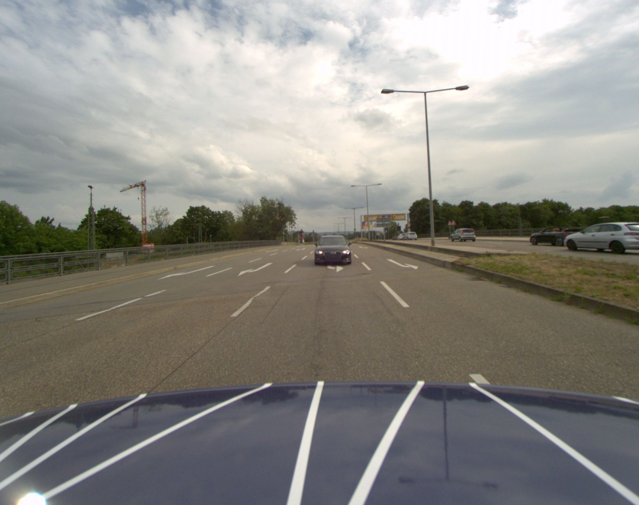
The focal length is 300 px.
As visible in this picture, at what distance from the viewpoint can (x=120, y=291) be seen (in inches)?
409

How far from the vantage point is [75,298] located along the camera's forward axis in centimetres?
935

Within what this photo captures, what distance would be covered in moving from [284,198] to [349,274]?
51855mm

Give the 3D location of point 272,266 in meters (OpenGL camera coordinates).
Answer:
(-2.43, -0.71, -15.67)

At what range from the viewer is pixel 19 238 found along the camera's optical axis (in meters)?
56.3

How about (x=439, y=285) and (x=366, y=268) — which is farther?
(x=366, y=268)

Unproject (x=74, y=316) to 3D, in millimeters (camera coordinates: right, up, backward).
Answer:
(-5743, -1488, -7108)

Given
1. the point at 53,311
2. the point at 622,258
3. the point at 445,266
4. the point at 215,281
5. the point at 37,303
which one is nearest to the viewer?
the point at 53,311

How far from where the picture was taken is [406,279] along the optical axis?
10708 millimetres

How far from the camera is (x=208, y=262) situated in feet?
64.9

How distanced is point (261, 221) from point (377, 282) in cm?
6026

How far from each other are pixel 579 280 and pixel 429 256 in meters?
9.48

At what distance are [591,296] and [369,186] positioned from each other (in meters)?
49.4

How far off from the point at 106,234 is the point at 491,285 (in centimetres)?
8675

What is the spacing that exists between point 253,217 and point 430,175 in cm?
5294

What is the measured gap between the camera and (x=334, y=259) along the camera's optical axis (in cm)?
1428

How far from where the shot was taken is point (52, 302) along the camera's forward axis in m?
8.90

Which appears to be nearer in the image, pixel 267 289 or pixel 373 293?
pixel 373 293

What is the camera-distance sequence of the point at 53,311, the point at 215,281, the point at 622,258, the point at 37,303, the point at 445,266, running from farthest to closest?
the point at 622,258 → the point at 445,266 → the point at 215,281 → the point at 37,303 → the point at 53,311

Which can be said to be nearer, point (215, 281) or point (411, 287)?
point (411, 287)

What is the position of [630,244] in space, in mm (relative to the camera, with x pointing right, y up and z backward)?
(13266, 353, -12508)

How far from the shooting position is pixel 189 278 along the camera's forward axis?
12.7m

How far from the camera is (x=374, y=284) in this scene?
388 inches
